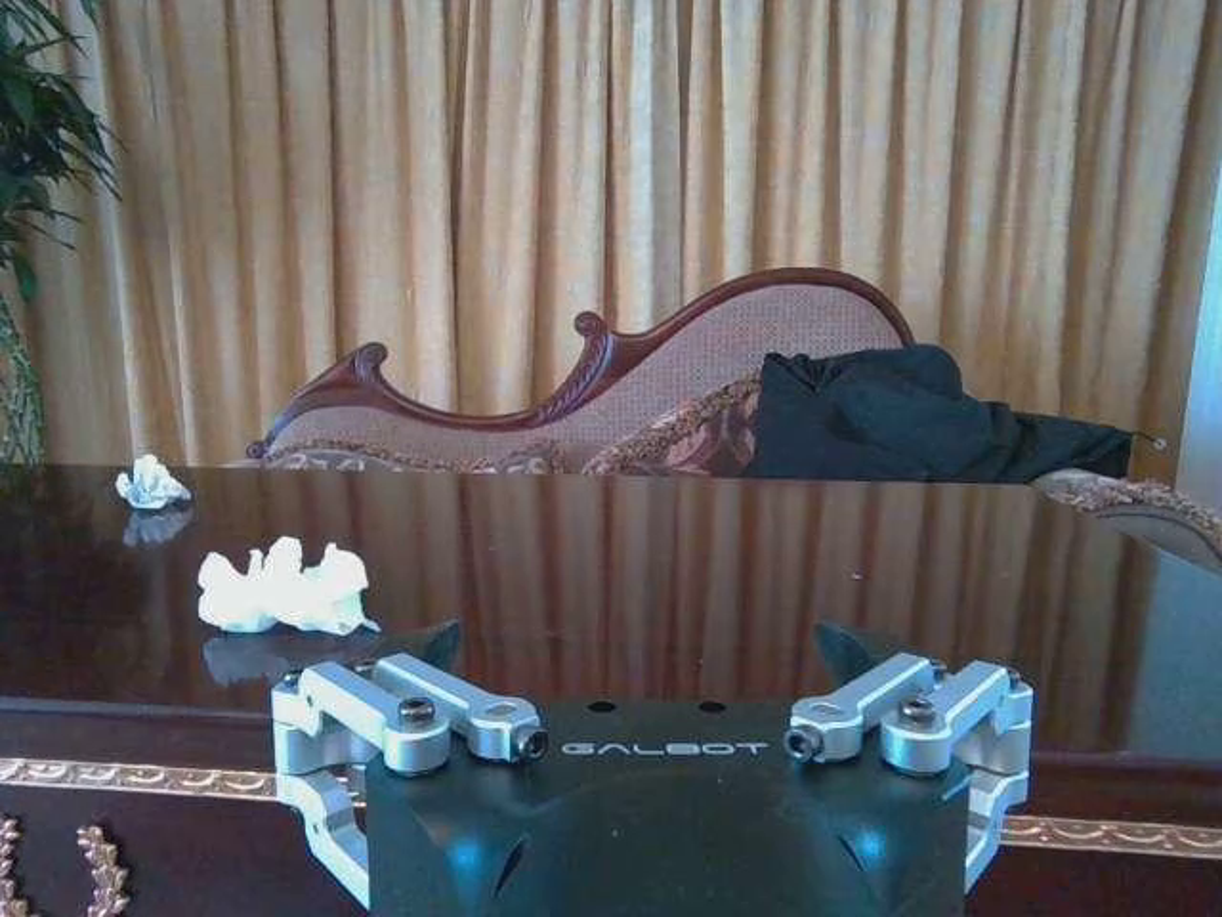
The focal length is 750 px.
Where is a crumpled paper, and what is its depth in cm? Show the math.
Position in the image: (281, 591)
Edges: (197, 584), (367, 587)
Apparent span = sqrt((367 - 197)^2 + (587 - 584)^2) = 170 px
Real span ≈ 7.9 cm
Distance = focal length * real span / apparent span = 750 * 7.9 / 170 = 34.9 cm
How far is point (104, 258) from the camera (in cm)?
236.3
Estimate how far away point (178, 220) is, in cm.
234.0
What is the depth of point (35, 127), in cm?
179.4
